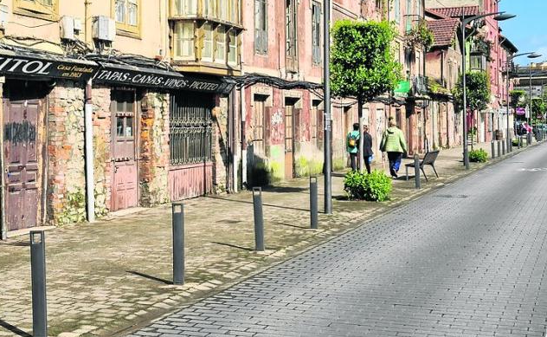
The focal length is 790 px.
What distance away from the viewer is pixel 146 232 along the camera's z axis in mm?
12991

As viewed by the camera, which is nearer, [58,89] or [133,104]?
[58,89]

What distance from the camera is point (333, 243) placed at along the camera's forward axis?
12270mm

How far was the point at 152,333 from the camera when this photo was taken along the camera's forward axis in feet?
22.4

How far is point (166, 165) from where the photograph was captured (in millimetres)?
17233

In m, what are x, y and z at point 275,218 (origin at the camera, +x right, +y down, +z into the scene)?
(0.03, 0.95, 15.12)

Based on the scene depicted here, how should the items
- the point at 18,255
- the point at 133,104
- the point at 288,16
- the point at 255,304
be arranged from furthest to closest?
the point at 288,16 > the point at 133,104 > the point at 18,255 > the point at 255,304

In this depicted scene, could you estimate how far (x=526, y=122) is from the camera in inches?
3162

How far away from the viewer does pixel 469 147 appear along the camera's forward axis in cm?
4903

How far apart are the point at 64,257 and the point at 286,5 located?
1530cm

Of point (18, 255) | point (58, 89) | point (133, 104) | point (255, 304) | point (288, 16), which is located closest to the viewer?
point (255, 304)

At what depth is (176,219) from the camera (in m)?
8.66

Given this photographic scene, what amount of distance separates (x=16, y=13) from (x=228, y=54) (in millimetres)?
6939

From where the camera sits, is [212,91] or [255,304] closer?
[255,304]

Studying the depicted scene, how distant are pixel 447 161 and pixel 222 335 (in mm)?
30233

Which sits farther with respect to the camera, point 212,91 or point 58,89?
point 212,91

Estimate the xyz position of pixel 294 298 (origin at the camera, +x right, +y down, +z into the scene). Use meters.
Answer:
(0.21, 1.33, 8.21)

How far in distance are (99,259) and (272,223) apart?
15.0 ft

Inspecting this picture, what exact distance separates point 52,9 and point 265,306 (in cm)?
755

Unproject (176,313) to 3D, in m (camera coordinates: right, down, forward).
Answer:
(-0.93, 1.39, 7.63)

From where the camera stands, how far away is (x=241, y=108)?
20935 mm

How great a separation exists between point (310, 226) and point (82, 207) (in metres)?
4.12

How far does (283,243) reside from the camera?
12048mm
